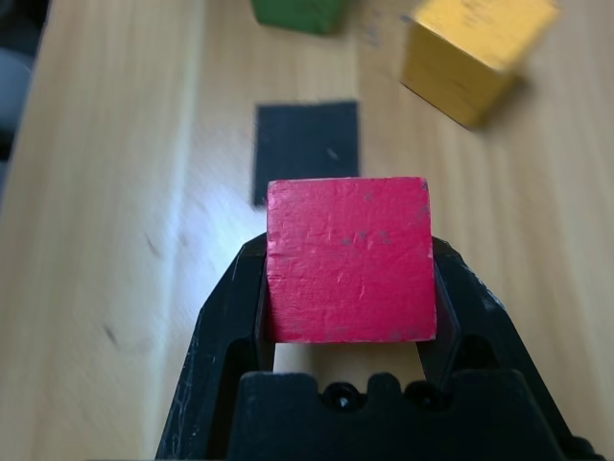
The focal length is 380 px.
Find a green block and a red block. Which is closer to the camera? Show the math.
Green block: at (314, 16), depth ≈ 17.8 cm
Red block: at (350, 276), depth ≈ 9.5 cm
Compare the depths: 9.5 < 17.8
Closer: red block
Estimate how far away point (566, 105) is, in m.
0.17
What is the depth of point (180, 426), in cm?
6.4
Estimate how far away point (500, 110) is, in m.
0.17
